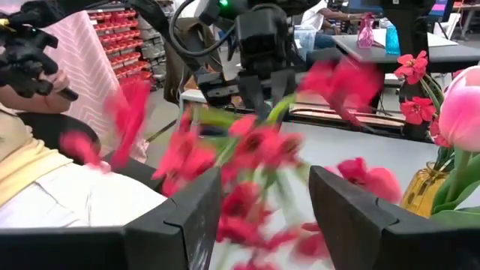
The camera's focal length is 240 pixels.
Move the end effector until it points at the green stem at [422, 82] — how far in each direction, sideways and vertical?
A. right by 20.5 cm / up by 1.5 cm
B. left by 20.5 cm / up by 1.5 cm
A
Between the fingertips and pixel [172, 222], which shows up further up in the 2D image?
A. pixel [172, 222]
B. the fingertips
B
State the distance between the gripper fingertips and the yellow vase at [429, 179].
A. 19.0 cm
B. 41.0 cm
B
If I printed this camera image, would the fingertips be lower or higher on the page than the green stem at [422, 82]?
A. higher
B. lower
B
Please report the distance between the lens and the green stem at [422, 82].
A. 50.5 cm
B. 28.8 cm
B
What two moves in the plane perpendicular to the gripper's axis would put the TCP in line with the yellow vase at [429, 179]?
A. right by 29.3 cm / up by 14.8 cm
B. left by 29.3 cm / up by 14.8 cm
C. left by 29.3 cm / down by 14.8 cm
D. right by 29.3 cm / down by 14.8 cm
D
